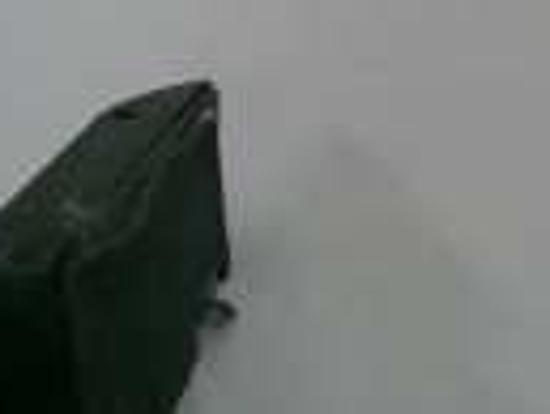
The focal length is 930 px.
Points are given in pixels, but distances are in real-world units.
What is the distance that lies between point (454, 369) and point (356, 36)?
44 mm

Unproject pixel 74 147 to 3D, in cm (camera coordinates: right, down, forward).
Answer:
(-1.6, -0.5, 8.2)

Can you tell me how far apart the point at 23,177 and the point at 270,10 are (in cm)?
3.6

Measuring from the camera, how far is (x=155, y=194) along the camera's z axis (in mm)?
77

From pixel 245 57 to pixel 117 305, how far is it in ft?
0.181

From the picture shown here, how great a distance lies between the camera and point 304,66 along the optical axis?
119 millimetres

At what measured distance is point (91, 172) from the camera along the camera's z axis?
77 mm

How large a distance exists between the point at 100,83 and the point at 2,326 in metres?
0.060

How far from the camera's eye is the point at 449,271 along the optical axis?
0.106 meters

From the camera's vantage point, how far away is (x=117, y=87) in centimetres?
12.2

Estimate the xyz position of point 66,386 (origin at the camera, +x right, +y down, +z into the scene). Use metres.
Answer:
(-0.013, 0.012, 0.069)

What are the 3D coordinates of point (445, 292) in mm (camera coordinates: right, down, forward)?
(19, 10, 105)

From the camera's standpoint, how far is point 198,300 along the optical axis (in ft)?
0.290

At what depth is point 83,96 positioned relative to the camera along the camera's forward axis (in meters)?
0.123

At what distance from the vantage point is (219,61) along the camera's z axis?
12.1 cm

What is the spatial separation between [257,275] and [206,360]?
0.011 m

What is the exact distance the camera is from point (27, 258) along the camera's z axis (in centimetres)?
6.8
